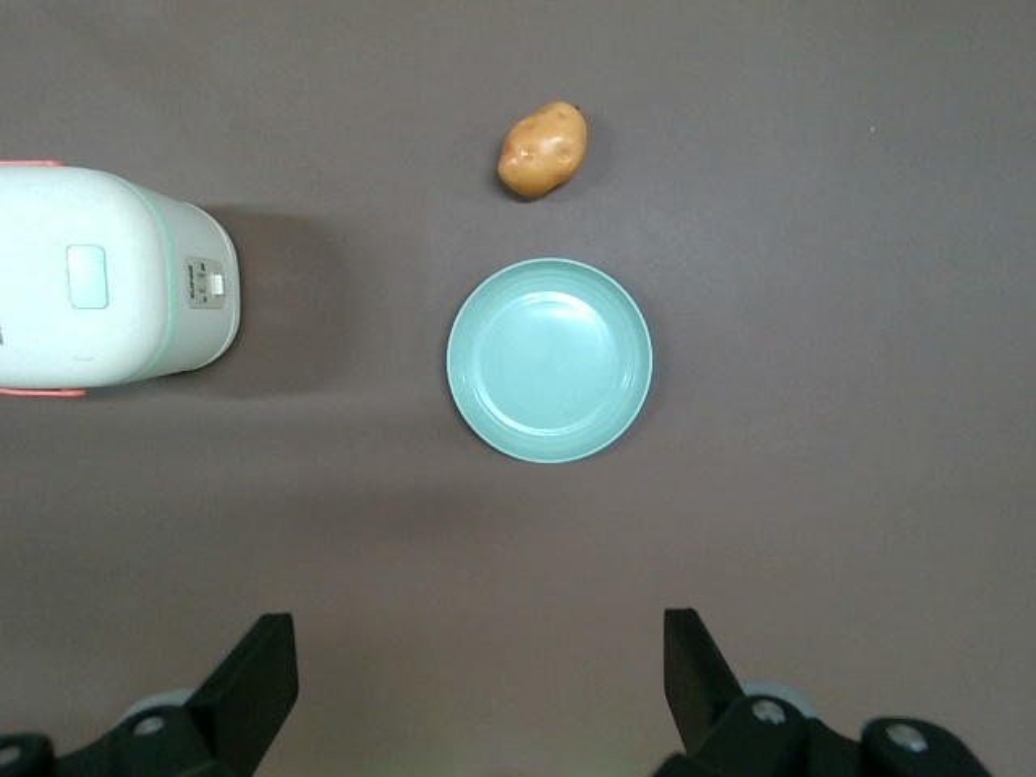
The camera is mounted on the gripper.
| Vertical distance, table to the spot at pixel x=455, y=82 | 0 mm |
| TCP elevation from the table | 479 mm |
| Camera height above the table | 627 mm |
